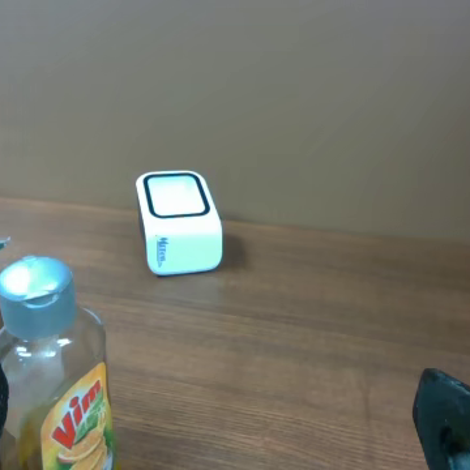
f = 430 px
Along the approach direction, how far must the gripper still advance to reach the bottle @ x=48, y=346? Roughly 7.6 centimetres
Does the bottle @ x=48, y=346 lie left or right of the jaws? Left
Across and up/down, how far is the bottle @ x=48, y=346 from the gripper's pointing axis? 7.2 centimetres to the left; 5.1 centimetres down
